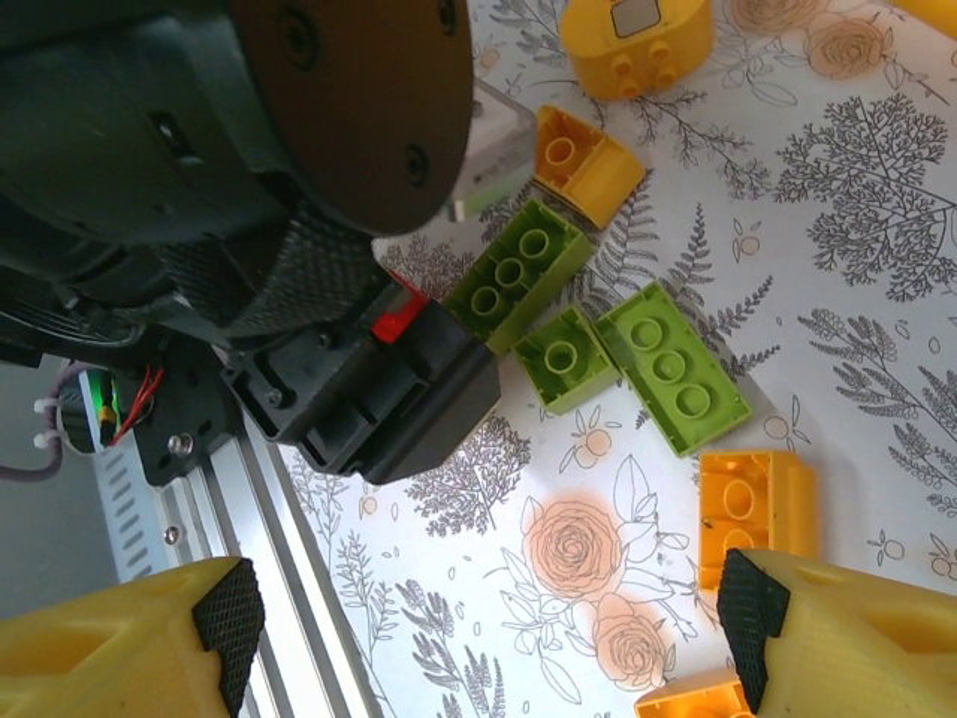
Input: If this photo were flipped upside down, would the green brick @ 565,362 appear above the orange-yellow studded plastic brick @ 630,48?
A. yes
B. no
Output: A.
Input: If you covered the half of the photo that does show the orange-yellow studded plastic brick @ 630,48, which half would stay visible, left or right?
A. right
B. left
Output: B.
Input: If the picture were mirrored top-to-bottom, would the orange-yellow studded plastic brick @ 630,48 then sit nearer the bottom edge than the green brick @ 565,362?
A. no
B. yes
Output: B.
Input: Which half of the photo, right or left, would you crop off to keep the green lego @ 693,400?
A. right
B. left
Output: B.
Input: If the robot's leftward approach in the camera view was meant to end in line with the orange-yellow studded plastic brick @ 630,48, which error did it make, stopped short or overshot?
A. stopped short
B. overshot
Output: B.
